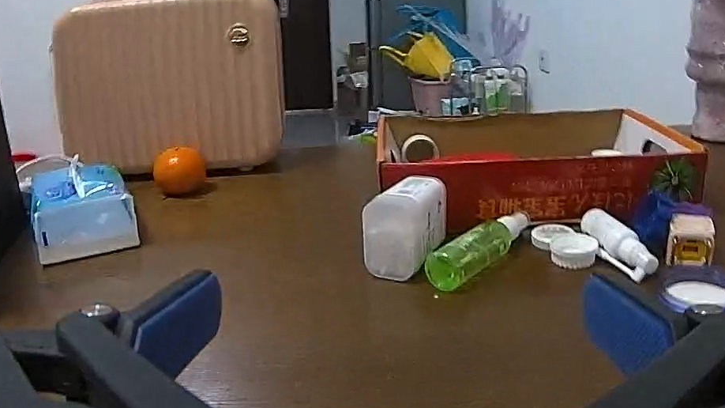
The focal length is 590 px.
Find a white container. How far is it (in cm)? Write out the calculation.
Location: (403, 239)
Endpoints: (403, 179), (403, 281)
Span in pixels = 281 - 179 = 102 px
Physical span ~ 8.3 cm
Distance = focal length * physical span / span in pixels = 590 * 8.3 / 102 = 48.0 cm
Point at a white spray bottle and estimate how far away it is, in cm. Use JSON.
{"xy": [617, 239], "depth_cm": 46.1}
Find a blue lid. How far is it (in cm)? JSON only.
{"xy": [700, 289], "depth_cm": 40.1}
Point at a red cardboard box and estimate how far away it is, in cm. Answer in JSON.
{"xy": [565, 205], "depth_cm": 54.0}
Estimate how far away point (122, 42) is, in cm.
68.0
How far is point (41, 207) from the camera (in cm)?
46.0
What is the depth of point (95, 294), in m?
0.426
